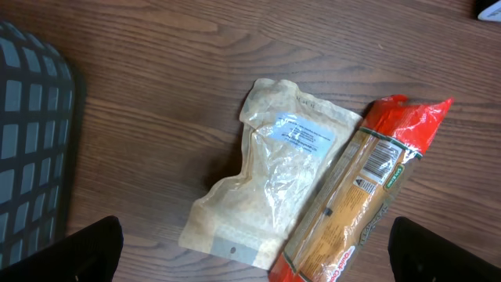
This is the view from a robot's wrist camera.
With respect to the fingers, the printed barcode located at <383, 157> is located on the right.
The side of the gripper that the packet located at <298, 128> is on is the right.
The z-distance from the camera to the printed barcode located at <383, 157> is twenty-seven centimetres.
